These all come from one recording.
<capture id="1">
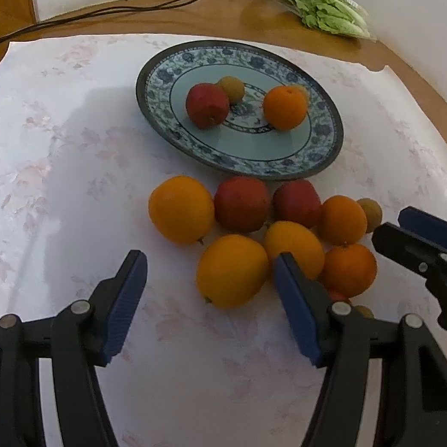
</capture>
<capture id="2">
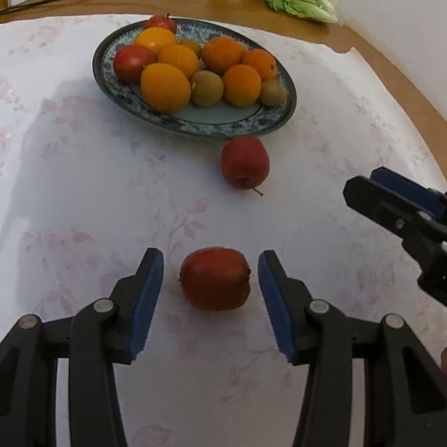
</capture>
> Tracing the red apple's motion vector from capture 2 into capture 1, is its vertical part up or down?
up
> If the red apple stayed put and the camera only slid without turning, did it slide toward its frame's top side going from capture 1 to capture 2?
yes
